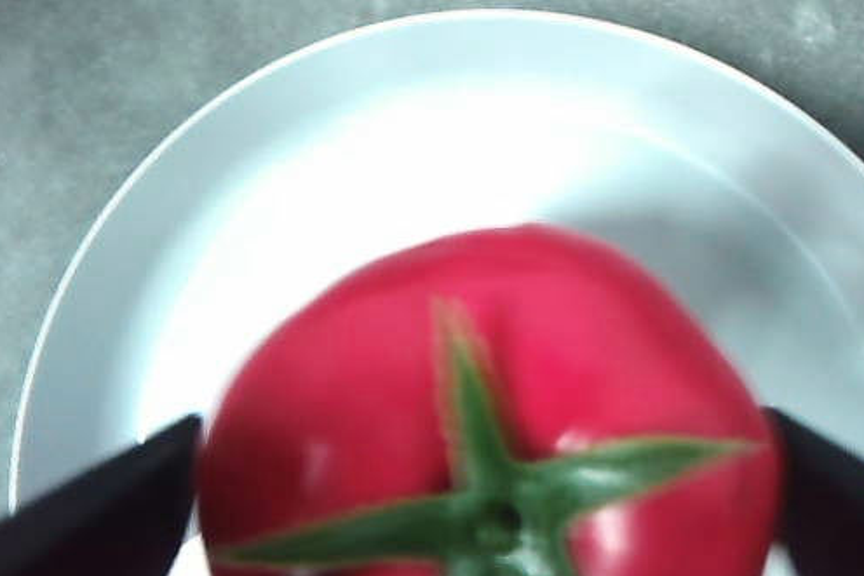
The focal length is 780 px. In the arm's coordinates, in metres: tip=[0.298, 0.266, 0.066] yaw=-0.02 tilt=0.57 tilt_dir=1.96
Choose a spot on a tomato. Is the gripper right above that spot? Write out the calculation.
Tomato: pixel (485, 406)
Where the gripper would land: (487, 434)
Gap right in the image ≈ 0.008 m
Gap up in the image ≈ 0.006 m
Image right, in the arm's axes = (cos(yaw), sin(yaw)) = (cos(-0.02), sin(-0.02)) = (1.000, -0.020)
Image up, in the arm's axes = (-sin(yaw), cos(yaw)) = (0.020, 1.000)
Move = gap right × image right + gap up × image up = 0.008 × (1.000, -0.020) + 0.006 × (0.020, 1.000) = (0.008, 0.006) m
New position = tip + move = (0.298, 0.266) + (0.008, 0.006) = (0.306, 0.272) m
Distance to move = √(0.008² + 0.006²) = 0.010 m
Lined up (within 0.02 m)? 0.010 < 0.02, so yes
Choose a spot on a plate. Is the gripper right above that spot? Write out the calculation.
Plate: pixel (434, 108)
Where the gripper would land: (487, 434)
Gap right in the image ≈ -0.018 m
Gap up in the image ≈ 0.063 m
Image right, in the arm's axes = (cos(yaw), sin(yaw)) = (cos(-0.02), sin(-0.02)) = (1.000, -0.020)
Image up, in the arm's axes = (-sin(yaw), cos(yaw)) = (0.020, 1.000)
Move = gap right × image right + gap up × image up = -0.018 × (1.000, -0.020) + 0.063 × (0.020, 1.000) = (-0.017, 0.063) m
New position = tip + move = (0.298, 0.266) + (-0.017, 0.063) = (0.281, 0.329) m
Distance to move = √((-0.017)² + 0.063²) = 0.065 m
Lined up (within 0.02 m)? 0.065 ≥ 0.02, so no
